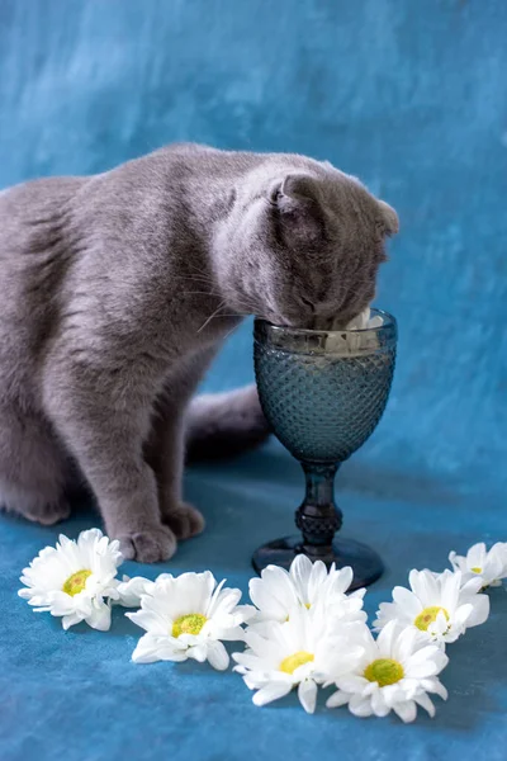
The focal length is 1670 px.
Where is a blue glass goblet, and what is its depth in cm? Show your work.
Location: (323, 426)
Opposite edges: (321, 558), (326, 332)
Apparent span = √((326 − 321)² + (558 − 332)²) = 226 px
Real span ≈ 13.6 cm
Depth = focal length × real span / apparent span = 1670 × 13.6 / 226 = 100.5 cm
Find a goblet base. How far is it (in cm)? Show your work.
Location: (337, 556)
Opposite edges: (255, 551), (383, 565)
Apparent span = √((383 − 255)² + (565 − 551)²) = 129 px
Real span ≈ 8.2 cm
Depth = focal length × real span / apparent span = 1670 × 8.2 / 129 = 106.2 cm
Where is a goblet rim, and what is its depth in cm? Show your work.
Location: (342, 330)
Opposite edges: (256, 324), (397, 322)
Apparent span = √((397 − 256)² + (324 − 322)²) = 141 px
Real span ≈ 8.6 cm
Depth = focal length × real span / apparent span = 1670 × 8.6 / 141 = 101.9 cm
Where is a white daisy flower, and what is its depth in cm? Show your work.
Location: (295, 657)
Opposite edges: (241, 674), (361, 625)
Apparent span = √((361 − 241)² + (674 − 625)²) = 130 px
Real span ≈ 7.0 cm
Depth = focal length × real span / apparent span = 1670 × 7.0 / 130 = 89.9 cm
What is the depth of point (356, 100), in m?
1.33
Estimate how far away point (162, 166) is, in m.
1.06
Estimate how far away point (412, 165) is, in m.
1.33
